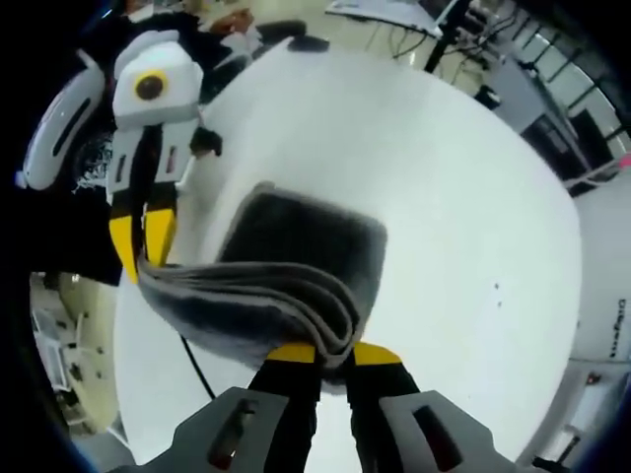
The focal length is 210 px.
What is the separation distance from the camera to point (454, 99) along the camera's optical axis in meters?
0.336

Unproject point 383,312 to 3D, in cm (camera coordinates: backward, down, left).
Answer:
(-23.7, 8.0, -6.4)

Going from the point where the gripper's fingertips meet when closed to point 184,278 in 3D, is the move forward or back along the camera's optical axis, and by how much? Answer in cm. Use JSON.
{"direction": "back", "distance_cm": 2.6}

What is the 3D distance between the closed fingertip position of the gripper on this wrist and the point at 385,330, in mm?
128

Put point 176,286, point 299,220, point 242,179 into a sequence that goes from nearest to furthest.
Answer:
point 176,286, point 299,220, point 242,179

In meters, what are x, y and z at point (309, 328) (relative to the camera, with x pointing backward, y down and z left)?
(-0.101, 0.042, 0.010)

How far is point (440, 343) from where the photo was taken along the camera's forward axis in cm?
23.5

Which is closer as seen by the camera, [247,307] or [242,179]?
[247,307]

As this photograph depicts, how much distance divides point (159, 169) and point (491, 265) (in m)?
0.425

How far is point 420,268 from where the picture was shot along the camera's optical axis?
0.824ft

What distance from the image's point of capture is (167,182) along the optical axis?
0.111 meters

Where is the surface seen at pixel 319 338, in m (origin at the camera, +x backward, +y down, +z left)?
(-0.095, 0.045, 0.005)

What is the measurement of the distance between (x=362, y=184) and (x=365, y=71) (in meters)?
0.295

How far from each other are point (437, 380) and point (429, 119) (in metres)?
0.439

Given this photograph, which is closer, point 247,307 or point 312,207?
point 247,307

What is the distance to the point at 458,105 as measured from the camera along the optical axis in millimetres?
332

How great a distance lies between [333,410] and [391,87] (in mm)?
556

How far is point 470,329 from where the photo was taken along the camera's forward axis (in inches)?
9.49

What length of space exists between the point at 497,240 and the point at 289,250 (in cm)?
33.3

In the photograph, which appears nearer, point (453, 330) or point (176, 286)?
point (176, 286)

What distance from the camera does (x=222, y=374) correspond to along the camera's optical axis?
20.6 cm

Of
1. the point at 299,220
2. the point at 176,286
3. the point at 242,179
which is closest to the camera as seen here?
the point at 176,286

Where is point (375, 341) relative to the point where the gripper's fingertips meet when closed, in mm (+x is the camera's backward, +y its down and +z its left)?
(-102, 60, -44)

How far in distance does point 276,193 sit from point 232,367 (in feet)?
0.729

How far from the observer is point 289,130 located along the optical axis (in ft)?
0.894

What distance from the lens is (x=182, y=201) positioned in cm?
24.0

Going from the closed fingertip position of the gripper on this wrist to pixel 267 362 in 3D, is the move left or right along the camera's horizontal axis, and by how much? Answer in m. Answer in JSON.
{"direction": "left", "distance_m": 0.038}
